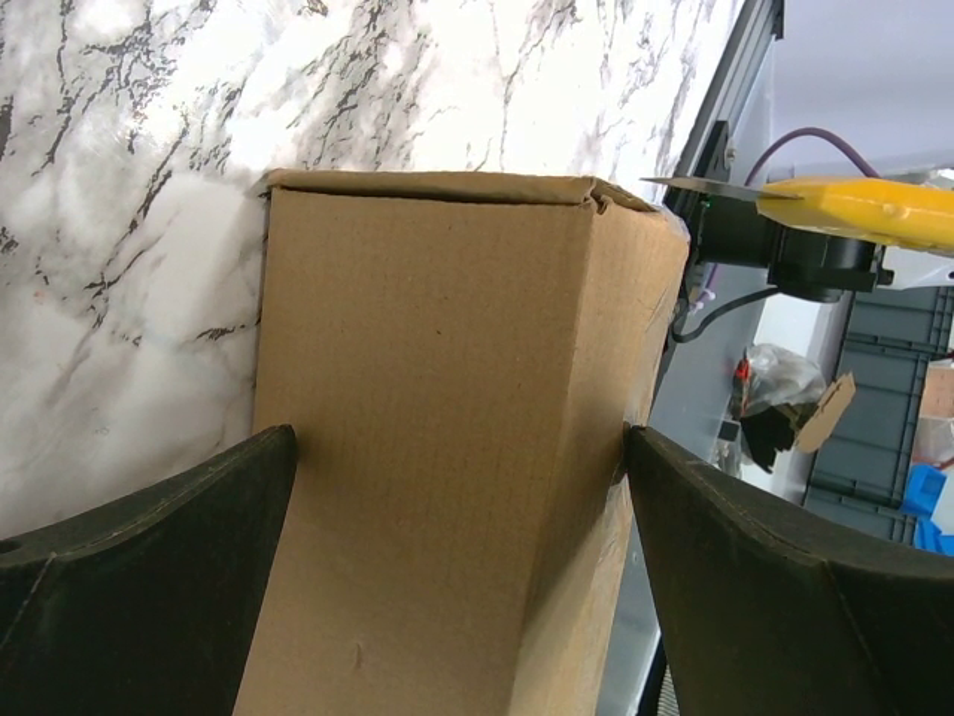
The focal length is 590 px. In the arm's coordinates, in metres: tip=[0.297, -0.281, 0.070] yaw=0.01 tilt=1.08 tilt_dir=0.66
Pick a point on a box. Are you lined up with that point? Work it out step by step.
Box: at (449, 330)
Spot straight below the gripper: (456, 438)
Gap right in the image ~ -0.015 m
Gap up in the image ~ 0.032 m
Image right, in the arm's axes = (cos(yaw), sin(yaw)) = (cos(0.01), sin(0.01)) = (1.000, 0.010)
Image up, in the arm's axes = (-sin(yaw), cos(yaw)) = (-0.010, 1.000)
Move = gap right * image right + gap up * image up = -0.015 * (1.000, 0.010) + 0.032 * (-0.010, 1.000) = (-0.015, 0.032) m
New position = tip + move = (0.297, -0.281) + (-0.015, 0.032) = (0.282, -0.249) m
Length of the move = sqrt((-0.015)**2 + 0.032**2) = 0.035 m
Lined up (within 0.02 m)? 0.035 >= 0.02, so no
